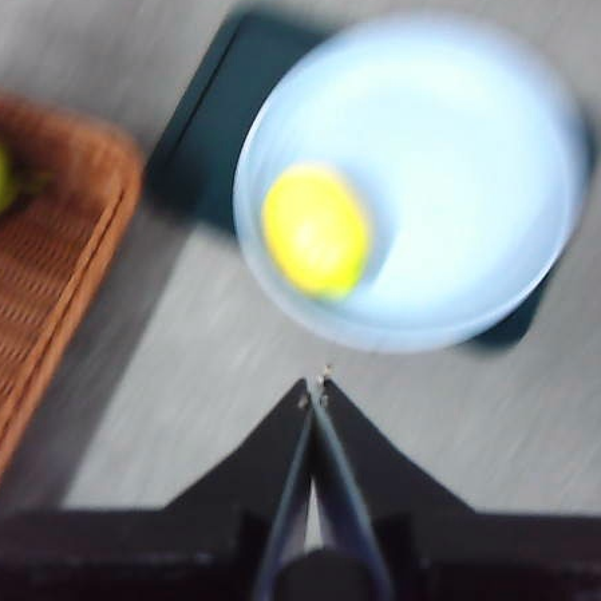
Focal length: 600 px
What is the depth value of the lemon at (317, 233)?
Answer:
12.5 inches
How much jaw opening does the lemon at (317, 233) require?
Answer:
2.3 inches
